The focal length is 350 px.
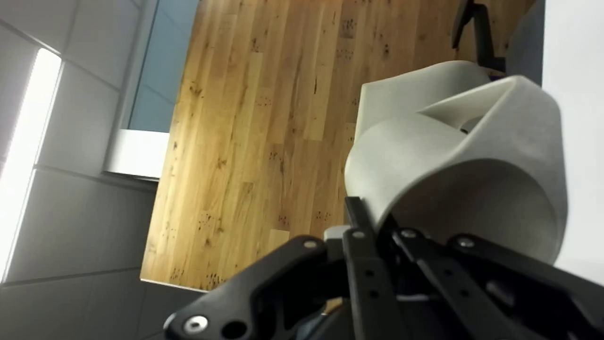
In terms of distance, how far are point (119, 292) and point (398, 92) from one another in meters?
2.53

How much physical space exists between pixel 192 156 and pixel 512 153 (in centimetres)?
243.6

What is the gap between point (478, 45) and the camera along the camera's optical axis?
4.753ft

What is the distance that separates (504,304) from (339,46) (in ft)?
8.16

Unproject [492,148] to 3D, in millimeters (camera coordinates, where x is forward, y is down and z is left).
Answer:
(132, -9, -72)

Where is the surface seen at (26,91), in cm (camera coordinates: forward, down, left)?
(189.2, -44.0, 151.9)

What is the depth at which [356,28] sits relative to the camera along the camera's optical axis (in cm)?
241.9

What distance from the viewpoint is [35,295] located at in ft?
6.78

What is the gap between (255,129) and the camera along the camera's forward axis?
7.796ft

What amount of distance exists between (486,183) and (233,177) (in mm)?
2225

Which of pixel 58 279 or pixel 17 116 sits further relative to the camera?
pixel 58 279

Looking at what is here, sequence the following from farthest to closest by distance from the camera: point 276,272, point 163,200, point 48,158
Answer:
point 163,200 → point 48,158 → point 276,272

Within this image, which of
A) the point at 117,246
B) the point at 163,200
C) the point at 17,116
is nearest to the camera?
the point at 17,116

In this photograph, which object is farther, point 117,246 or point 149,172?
point 117,246

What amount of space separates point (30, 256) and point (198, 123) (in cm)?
126.3

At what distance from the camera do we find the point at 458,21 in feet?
4.92

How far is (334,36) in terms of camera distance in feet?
7.99

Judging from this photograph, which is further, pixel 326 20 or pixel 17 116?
pixel 326 20

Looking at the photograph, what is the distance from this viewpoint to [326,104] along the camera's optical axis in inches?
91.79

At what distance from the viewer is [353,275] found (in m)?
0.10

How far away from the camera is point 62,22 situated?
6.735 feet

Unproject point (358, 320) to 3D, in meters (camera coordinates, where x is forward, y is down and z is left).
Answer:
(0.077, 0.033, -0.012)

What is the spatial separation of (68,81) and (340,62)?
1726 millimetres
